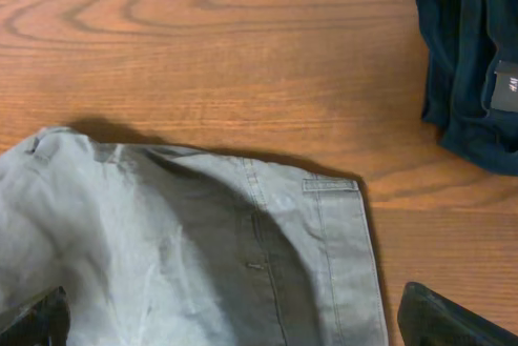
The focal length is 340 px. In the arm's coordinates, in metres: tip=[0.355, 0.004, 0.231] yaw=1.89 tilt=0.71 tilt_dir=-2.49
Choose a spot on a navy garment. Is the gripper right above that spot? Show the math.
Navy garment: at (480, 32)
Going straight down, the gripper lands at: (297, 283)
Gap right in the picture ~ 0.158 m
Gap up in the picture ~ 0.204 m
Picture right, in the arm's axes = (cos(yaw), sin(yaw)) = (cos(1.89), sin(1.89)) = (-0.314, 0.949)
Picture up, in the arm's axes = (-sin(yaw), cos(yaw)) = (-0.949, -0.314)
Move = gap right * picture right + gap up * picture up = 0.158 * (-0.314, 0.949) + 0.204 * (-0.949, -0.314) = (-0.243, 0.086) m
New position = tip + move = (0.355, 0.004) + (-0.243, 0.086) = (0.112, 0.090) m
Distance to move = sqrt((-0.243)**2 + 0.086**2) = 0.258 m
Lined up (within 0.02 m)? 0.258 >= 0.02, so no
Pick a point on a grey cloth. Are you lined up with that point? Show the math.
Grey cloth: at (203, 247)
Going straight down, the gripper lands at: (297, 283)
Gap right in the picture ~ -0.066 m
Gap up in the picture ~ 0.028 m
Picture right, in the arm's axes = (cos(yaw), sin(yaw)) = (cos(1.89), sin(1.89)) = (-0.314, 0.949)
Picture up, in the arm's axes = (-sin(yaw), cos(yaw)) = (-0.949, -0.314)
Move = gap right * picture right + gap up * picture up = -0.066 * (-0.314, 0.949) + 0.028 * (-0.949, -0.314) = (-0.006, -0.071) m
New position = tip + move = (0.355, 0.004) + (-0.006, -0.071) = (0.349, -0.067) m
Distance to move = sqrt((-0.006)**2 + (-0.071)**2) = 0.071 m
Lined up (within 0.02 m)? 0.071 >= 0.02, so no
